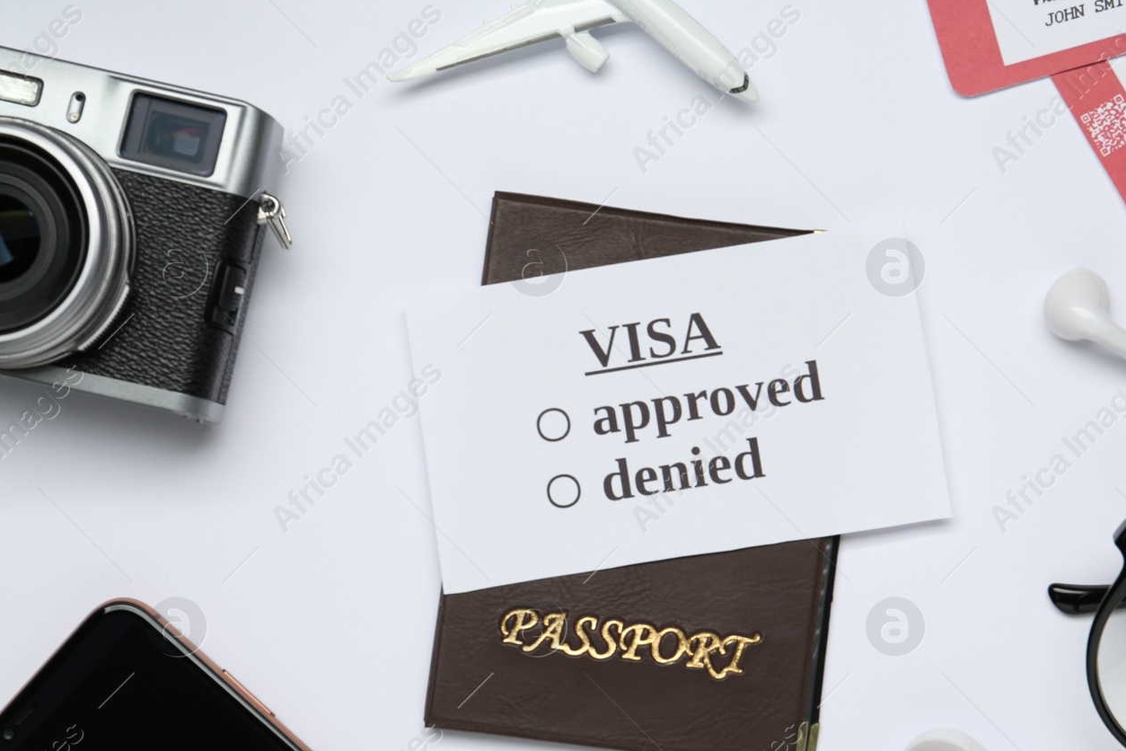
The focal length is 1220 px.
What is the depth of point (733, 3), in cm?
30.5
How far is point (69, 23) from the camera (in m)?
0.30
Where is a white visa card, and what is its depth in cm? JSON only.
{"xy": [680, 407], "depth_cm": 30.4}
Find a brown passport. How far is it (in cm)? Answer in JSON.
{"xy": [655, 614], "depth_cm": 30.2}
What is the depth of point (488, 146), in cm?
30.4
